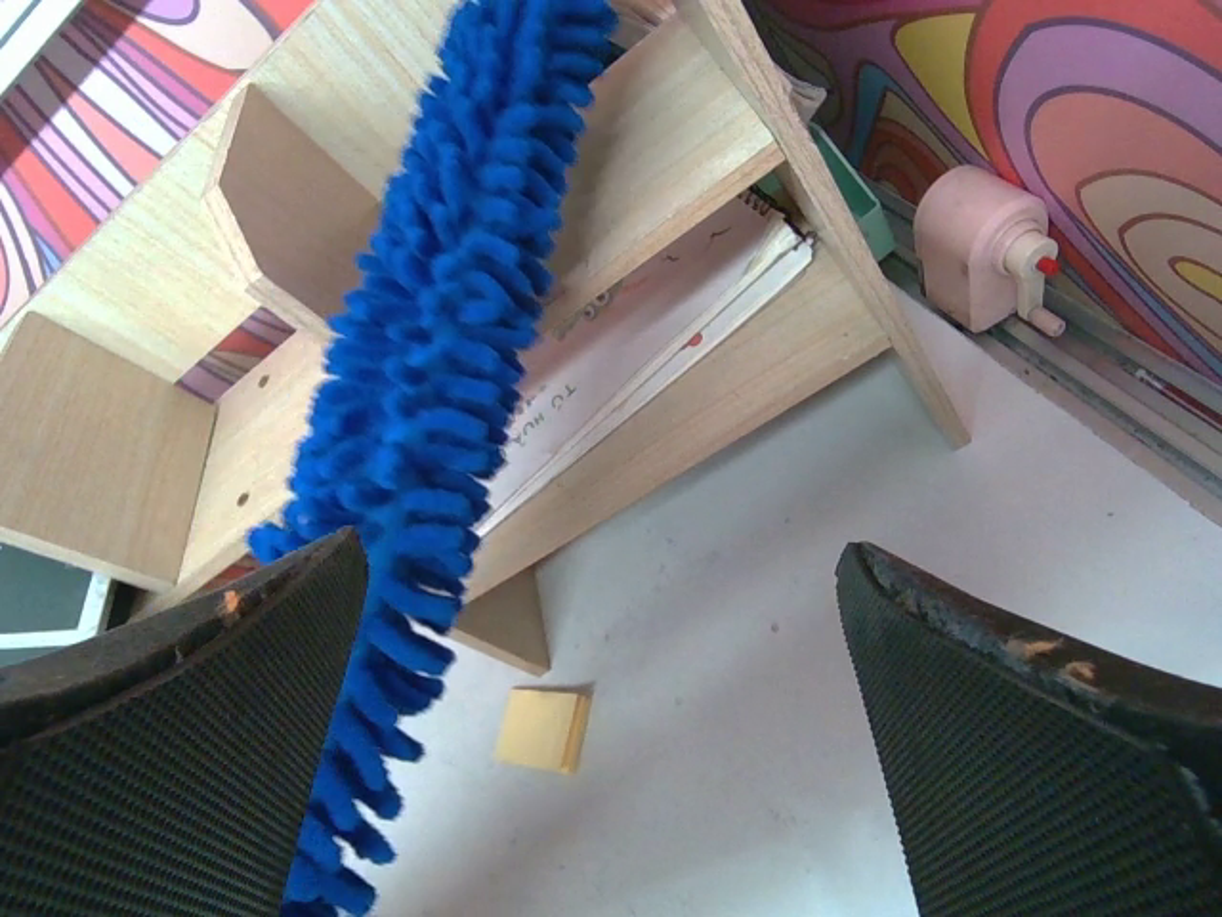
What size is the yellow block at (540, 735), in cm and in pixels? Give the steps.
Real size ≈ 5.7 cm
Endpoints: (535, 769), (550, 684)
Size in pixels = sqrt((550 - 535)^2 + (769 - 684)^2) = 86 px
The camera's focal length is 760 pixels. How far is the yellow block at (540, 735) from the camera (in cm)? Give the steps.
Distance = focal length * real size / size in pixels = 760 * 5.7 / 86 = 50.4 cm
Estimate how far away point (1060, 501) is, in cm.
40.1
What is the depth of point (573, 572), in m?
0.582
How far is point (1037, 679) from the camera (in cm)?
8.3
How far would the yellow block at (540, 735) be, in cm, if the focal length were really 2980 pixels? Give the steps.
Distance = focal length * real size / size in pixels = 2980 * 5.7 / 86 = 197.5 cm
